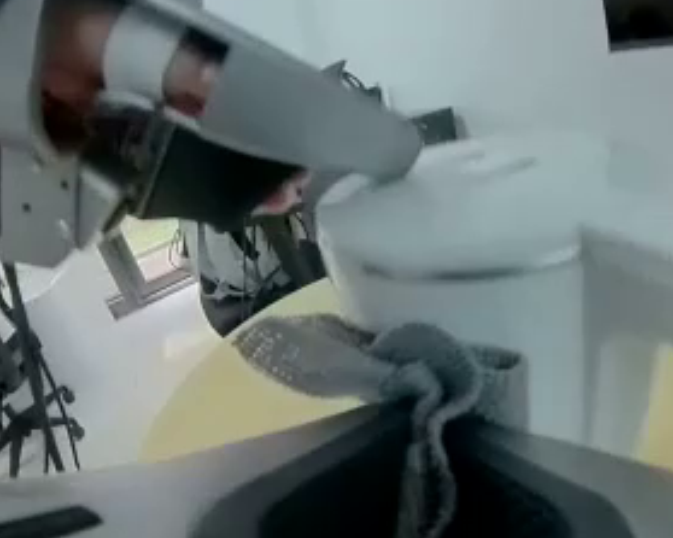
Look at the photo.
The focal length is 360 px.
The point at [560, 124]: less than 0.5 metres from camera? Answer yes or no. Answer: No.
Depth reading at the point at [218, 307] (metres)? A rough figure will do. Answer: 1.1 metres.
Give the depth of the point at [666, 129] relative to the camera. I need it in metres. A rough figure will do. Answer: 0.6 metres.
